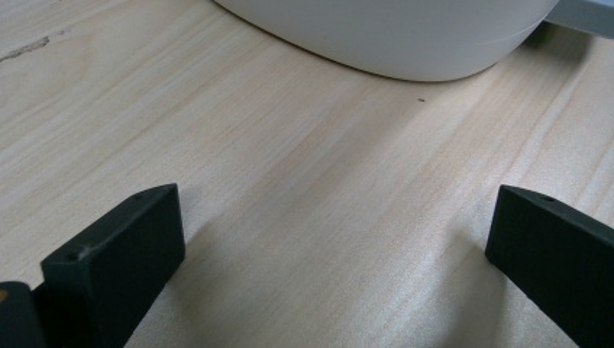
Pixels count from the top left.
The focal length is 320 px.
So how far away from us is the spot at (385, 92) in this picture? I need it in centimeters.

Roughly 12.7 centimeters.

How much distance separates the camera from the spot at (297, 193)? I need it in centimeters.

I'd estimate 10.7 centimeters.

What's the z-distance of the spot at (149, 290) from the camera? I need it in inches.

About 2.9 inches.

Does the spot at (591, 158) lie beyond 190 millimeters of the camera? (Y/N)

N

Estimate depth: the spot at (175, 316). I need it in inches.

The spot at (175, 316) sits about 3.6 inches away.

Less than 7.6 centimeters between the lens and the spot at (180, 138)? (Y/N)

N

